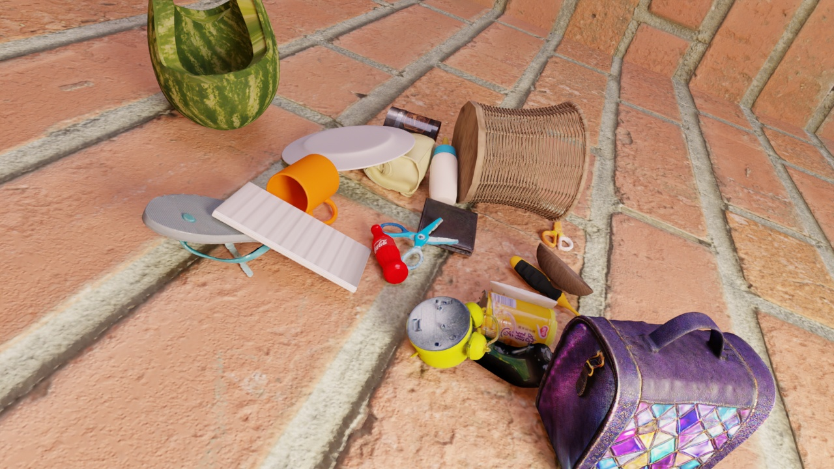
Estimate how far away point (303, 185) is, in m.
0.91
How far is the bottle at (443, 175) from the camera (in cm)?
111.0
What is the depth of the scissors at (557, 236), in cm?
114.5
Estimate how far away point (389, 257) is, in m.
0.89
